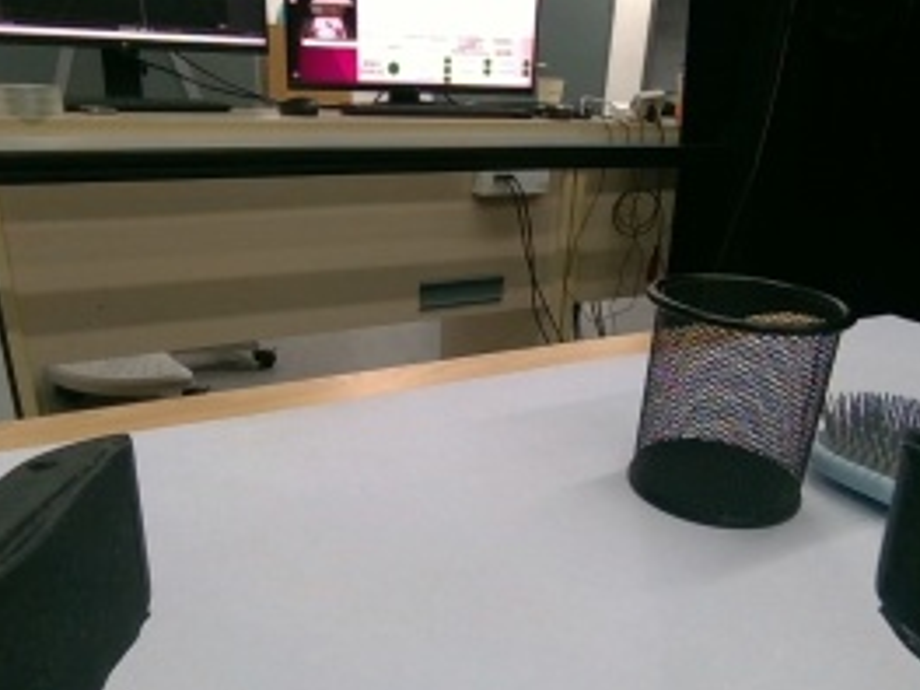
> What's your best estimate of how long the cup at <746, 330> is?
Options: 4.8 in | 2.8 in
4.8 in
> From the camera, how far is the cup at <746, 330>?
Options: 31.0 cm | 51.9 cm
31.0 cm
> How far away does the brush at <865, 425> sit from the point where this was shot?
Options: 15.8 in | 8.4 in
15.8 in
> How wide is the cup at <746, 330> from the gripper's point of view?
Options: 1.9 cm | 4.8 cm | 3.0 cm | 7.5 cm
7.5 cm
